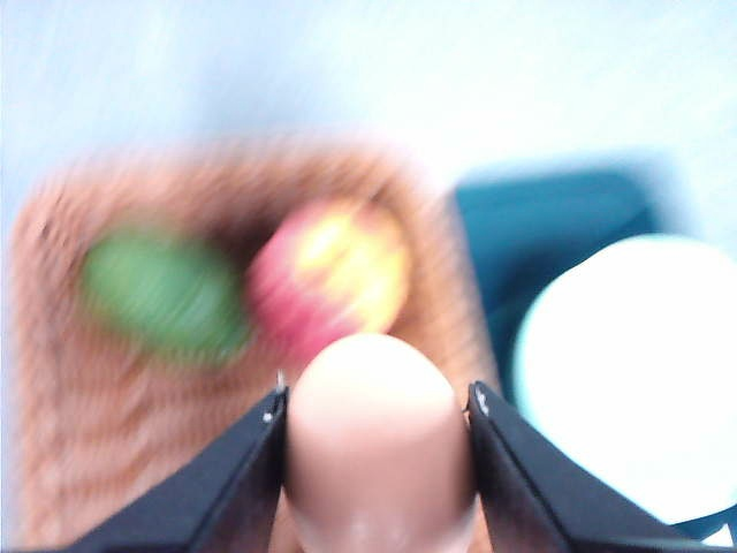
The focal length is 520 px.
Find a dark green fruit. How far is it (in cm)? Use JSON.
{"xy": [165, 288], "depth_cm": 23.5}
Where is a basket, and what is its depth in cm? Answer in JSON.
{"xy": [111, 421], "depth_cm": 24.9}
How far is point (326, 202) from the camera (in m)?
0.285
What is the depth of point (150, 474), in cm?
25.9
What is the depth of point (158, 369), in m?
0.274
